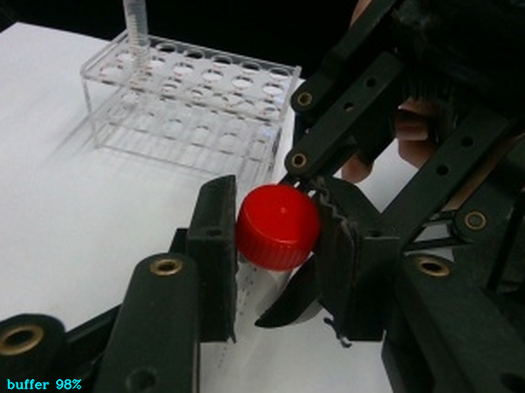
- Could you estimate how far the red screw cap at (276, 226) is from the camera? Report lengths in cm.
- 9 cm
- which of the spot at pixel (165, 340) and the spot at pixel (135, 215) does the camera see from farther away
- the spot at pixel (135, 215)
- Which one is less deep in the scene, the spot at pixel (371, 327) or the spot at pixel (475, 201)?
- the spot at pixel (371, 327)
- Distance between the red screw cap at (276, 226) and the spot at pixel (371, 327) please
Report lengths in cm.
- 3 cm
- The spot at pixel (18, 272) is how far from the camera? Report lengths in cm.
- 23 cm
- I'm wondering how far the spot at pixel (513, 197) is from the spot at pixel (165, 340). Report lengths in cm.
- 10 cm
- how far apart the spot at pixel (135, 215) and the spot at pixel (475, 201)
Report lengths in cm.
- 23 cm
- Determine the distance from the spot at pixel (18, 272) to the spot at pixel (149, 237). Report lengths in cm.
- 8 cm
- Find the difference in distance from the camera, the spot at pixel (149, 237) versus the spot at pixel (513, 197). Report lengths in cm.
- 16 cm
